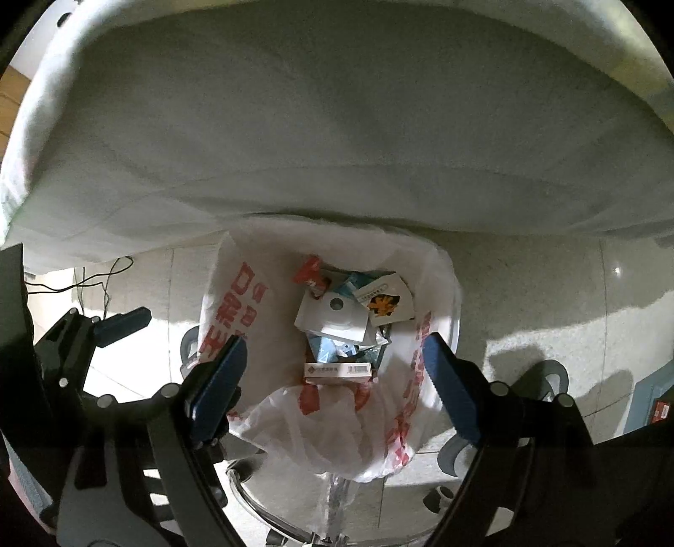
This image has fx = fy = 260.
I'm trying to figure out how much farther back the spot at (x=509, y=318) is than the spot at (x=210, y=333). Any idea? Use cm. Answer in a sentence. The spot at (x=509, y=318) sits deeper in the scene than the spot at (x=210, y=333), by 13.7cm.
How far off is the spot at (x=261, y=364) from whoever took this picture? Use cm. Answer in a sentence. The z-distance from the camera to the spot at (x=261, y=364) is 30.9cm.
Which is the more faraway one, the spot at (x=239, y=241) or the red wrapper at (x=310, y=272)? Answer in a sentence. As for the spot at (x=239, y=241) and the red wrapper at (x=310, y=272), the farther away is the red wrapper at (x=310, y=272).
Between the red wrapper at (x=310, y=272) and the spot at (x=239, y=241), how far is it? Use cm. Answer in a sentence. From the spot at (x=239, y=241) to the red wrapper at (x=310, y=272) it is 11.4cm.
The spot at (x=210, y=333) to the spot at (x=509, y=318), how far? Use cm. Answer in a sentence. The distance from the spot at (x=210, y=333) to the spot at (x=509, y=318) is 44.5cm.
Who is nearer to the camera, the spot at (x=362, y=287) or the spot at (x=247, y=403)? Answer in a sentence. For the spot at (x=362, y=287) versus the spot at (x=247, y=403), closer to the camera is the spot at (x=247, y=403).
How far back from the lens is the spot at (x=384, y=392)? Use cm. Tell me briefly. Measured from the camera, the spot at (x=384, y=392) is 32.6cm away.
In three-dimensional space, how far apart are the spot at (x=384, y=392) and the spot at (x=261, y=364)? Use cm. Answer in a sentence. The vector from the spot at (x=384, y=392) to the spot at (x=261, y=364) has a length of 17.1cm.
